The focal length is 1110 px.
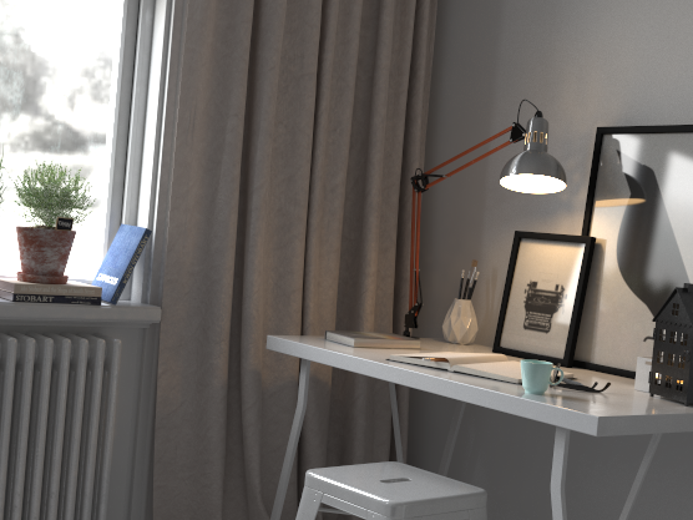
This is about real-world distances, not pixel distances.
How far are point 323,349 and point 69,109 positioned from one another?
0.97m

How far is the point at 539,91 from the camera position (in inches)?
123

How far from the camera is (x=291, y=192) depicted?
311cm

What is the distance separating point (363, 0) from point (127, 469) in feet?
5.00

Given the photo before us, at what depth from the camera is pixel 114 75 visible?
3021 mm

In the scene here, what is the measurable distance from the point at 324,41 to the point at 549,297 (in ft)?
3.14

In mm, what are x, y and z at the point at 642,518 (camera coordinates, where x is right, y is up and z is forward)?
(724, -633, 2784)

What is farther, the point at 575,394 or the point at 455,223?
the point at 455,223

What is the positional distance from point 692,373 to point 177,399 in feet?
4.47

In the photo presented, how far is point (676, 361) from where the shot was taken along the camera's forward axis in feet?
7.70

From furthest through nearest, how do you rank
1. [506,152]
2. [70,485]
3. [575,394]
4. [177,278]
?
[506,152] → [177,278] → [70,485] → [575,394]

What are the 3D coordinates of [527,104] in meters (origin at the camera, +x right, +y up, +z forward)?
(0.51, 0.44, 3.15)

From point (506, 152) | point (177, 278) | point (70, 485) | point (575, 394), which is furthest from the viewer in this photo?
point (506, 152)

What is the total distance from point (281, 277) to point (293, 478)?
57cm

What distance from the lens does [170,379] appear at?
2.99 meters

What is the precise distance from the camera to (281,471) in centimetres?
313

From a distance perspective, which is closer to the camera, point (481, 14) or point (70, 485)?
point (70, 485)

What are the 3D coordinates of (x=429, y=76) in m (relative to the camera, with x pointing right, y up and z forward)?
(0.25, 0.56, 3.38)

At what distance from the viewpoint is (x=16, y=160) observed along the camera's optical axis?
113 inches

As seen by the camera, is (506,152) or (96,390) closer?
(96,390)

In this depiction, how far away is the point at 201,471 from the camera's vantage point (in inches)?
119

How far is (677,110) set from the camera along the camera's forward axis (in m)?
2.76

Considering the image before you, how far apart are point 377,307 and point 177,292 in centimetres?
65
